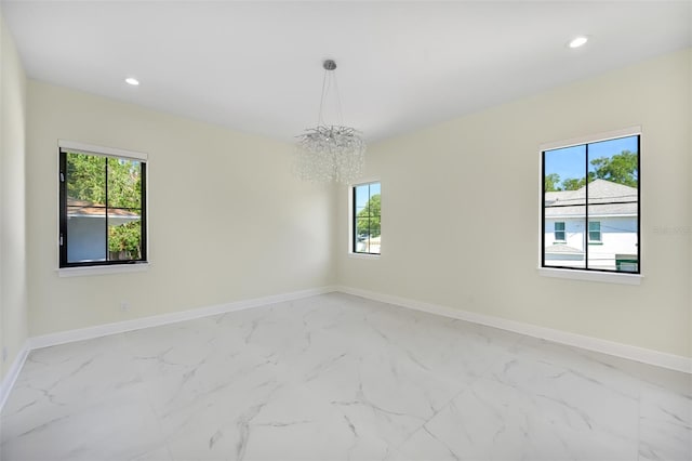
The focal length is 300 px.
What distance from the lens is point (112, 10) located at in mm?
2158

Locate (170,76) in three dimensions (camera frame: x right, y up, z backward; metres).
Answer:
(-1.79, 1.57, -3.04)

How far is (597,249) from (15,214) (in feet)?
18.2

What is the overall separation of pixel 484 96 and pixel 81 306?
5.24 meters

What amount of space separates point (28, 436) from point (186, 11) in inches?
115

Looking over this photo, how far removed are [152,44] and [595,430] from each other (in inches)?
169

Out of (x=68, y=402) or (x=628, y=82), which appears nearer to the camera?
(x=68, y=402)

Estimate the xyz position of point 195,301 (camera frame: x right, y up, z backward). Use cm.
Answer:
(-216, -101, -427)

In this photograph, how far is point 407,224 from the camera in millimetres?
4859

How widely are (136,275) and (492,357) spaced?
422 centimetres

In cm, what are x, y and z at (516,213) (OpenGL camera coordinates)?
(209, 21, -367)

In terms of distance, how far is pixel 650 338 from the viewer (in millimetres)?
2779

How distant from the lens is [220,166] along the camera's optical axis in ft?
14.7

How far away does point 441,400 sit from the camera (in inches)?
85.0

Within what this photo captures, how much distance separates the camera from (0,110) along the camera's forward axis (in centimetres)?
218

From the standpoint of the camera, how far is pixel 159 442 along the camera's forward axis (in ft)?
5.74

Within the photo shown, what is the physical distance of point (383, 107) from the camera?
3.81 metres

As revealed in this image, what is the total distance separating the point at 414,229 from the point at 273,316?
2.52m

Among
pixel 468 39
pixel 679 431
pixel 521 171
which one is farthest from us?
pixel 521 171

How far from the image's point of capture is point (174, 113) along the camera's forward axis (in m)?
4.00

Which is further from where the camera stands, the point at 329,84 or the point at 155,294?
the point at 155,294

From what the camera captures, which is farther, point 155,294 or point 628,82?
point 155,294

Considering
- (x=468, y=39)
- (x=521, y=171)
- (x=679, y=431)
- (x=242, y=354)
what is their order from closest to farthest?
1. (x=679, y=431)
2. (x=468, y=39)
3. (x=242, y=354)
4. (x=521, y=171)
